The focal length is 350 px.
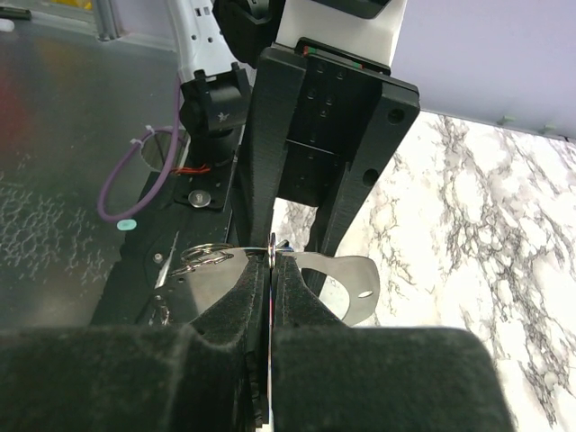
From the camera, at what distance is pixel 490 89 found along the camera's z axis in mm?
727

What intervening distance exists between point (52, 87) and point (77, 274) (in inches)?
13.94

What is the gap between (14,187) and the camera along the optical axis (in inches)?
17.88

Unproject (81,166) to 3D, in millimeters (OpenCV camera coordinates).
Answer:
(-294, -74, 491)

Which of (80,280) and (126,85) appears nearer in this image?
(80,280)

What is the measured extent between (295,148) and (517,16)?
653 millimetres

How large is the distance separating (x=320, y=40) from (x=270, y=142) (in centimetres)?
5.6

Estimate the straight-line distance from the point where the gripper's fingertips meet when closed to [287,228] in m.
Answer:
0.345

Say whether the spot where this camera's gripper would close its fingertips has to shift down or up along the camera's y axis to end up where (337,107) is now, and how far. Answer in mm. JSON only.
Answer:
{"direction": "up", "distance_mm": 75}

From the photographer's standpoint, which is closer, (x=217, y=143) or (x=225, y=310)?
(x=225, y=310)

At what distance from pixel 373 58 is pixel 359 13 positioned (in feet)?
0.085

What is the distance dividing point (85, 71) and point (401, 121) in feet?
2.080

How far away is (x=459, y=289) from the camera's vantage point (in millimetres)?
487

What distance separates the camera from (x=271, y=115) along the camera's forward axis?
0.168 meters

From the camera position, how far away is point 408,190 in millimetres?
577

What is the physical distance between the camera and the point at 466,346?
0.104ft

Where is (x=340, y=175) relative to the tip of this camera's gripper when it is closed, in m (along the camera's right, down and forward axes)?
(0.032, -0.042, 0.034)

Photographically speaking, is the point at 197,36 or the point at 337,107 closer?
the point at 337,107

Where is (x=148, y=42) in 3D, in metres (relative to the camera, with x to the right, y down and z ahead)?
(-0.275, -0.341, 0.678)

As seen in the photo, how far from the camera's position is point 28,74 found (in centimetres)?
57.6

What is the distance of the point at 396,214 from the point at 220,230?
268 millimetres

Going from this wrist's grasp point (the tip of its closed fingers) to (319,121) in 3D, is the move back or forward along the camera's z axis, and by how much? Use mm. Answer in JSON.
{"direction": "forward", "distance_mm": 35}

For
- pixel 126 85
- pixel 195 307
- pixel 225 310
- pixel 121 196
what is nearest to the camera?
pixel 225 310

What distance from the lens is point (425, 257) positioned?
0.507 meters

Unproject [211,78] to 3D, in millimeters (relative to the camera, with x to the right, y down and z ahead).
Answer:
(-92, -163, 409)

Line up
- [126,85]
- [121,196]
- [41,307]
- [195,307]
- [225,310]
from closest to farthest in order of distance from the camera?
[225,310]
[195,307]
[41,307]
[121,196]
[126,85]

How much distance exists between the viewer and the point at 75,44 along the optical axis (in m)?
0.641
